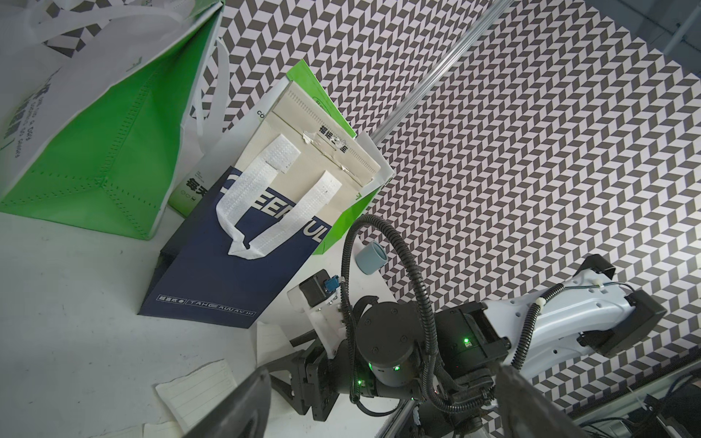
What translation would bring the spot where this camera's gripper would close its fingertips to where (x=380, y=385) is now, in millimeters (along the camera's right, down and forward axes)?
(9, 96, 161)

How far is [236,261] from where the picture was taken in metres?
0.273

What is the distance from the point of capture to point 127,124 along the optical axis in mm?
235

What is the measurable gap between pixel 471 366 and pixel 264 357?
265 millimetres

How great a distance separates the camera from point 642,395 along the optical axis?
528 mm

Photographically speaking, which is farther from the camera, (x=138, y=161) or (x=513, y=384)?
(x=138, y=161)

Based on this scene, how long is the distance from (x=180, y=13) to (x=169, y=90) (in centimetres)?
6.0

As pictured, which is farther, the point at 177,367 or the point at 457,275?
the point at 457,275

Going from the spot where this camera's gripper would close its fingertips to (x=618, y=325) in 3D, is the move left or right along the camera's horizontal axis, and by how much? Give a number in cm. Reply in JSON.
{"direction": "right", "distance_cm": 30.3}

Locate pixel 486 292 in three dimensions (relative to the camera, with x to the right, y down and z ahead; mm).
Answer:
(341, 158, 740)

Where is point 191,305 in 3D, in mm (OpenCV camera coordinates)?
(-206, 75, 279)

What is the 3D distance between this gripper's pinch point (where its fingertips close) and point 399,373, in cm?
13.6

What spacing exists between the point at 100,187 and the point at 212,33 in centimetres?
19.4

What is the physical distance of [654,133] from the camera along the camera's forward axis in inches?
23.73

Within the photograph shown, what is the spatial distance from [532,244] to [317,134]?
0.690 m

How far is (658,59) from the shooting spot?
60.9cm

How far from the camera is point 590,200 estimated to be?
64.8 cm

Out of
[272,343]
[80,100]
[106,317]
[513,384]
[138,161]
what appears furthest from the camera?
[272,343]

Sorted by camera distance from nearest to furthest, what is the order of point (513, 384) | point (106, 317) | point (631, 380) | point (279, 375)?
point (513, 384) → point (106, 317) → point (279, 375) → point (631, 380)

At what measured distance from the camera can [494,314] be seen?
279mm

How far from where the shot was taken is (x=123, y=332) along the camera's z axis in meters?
0.240

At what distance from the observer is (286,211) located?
268 mm

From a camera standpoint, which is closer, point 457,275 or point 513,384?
point 513,384

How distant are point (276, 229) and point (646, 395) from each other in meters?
0.808

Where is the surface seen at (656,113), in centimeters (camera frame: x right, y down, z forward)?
(69.7, -28.6, 60.3)

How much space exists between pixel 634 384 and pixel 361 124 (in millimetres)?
972

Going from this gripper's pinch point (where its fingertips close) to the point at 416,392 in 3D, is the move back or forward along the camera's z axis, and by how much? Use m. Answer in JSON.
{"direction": "forward", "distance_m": 0.143}
